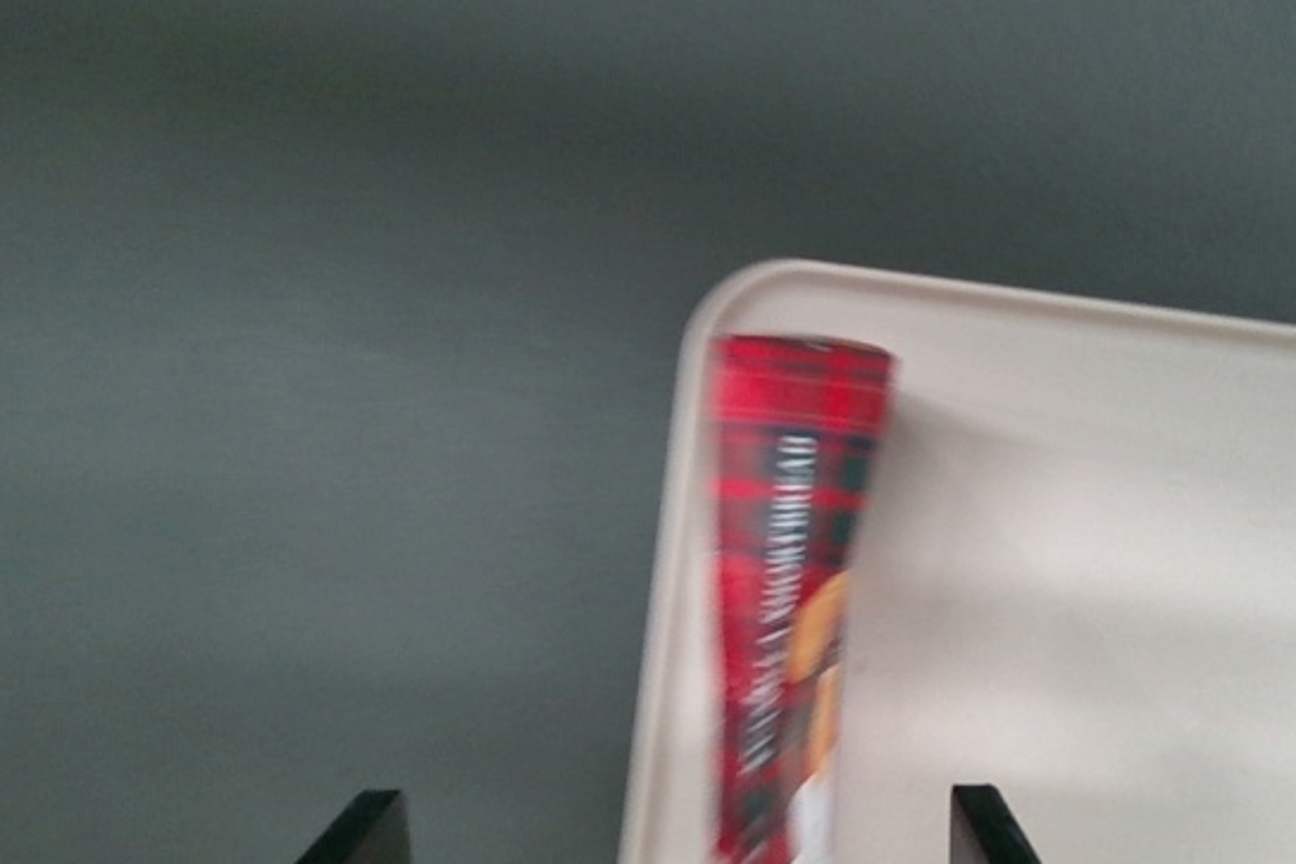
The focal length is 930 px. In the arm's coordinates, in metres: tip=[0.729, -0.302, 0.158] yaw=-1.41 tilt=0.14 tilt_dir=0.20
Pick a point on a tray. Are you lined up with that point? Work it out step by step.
Tray: at (1175, 596)
Spot straight below the gripper: (705, 646)
Error right in the picture ≈ 0.158 m
Error up in the picture ≈ 0.014 m
Picture right, in the arm's axes = (cos(yaw), sin(yaw)) = (cos(-1.41), sin(-1.41)) = (0.160, -0.987)
Picture up, in the arm's axes = (-sin(yaw), cos(yaw)) = (0.987, 0.160)
Move = error right × picture right + error up × picture up = 0.158 × (0.160, -0.987) + 0.014 × (0.987, 0.160) = (0.039, -0.154) m
Goal = tip + move = (0.729, -0.302) + (0.039, -0.154) = (0.768, -0.456) m
Length of the move = √(0.039² + (-0.154)²) = 0.159 m
Lined up (within 0.02 m)? 0.159 ≥ 0.02, so no
